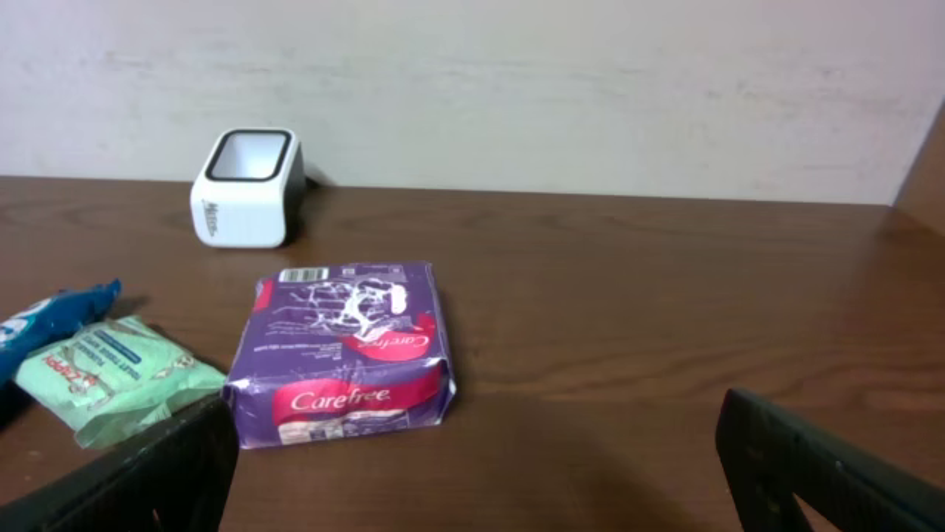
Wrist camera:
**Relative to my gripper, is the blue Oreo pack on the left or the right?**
Horizontally, the blue Oreo pack is offset from the gripper to the left.

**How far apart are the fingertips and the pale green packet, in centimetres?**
The pale green packet is located 28.4 centimetres from the end effector's fingertips.

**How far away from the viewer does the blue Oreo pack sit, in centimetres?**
Judging by eye, the blue Oreo pack is 33.0 centimetres from the camera.

